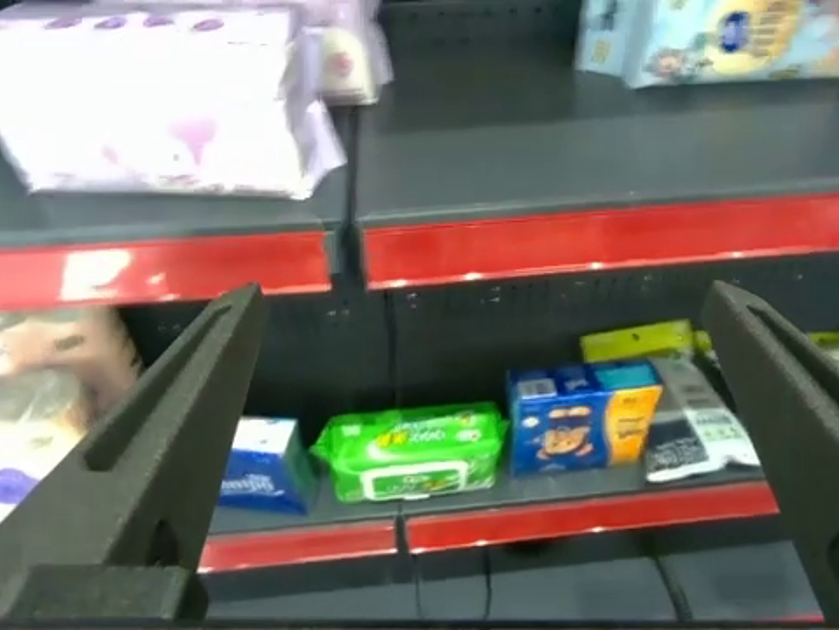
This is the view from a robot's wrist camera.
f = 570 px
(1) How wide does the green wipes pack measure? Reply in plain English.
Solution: In reality, the green wipes pack is 4.3 in wide.
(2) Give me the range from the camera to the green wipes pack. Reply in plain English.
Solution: The camera is separated from the green wipes pack by 24.5 in.
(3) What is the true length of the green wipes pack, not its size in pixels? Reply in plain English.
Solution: At its longest, the green wipes pack measures roughly 7.8 in.
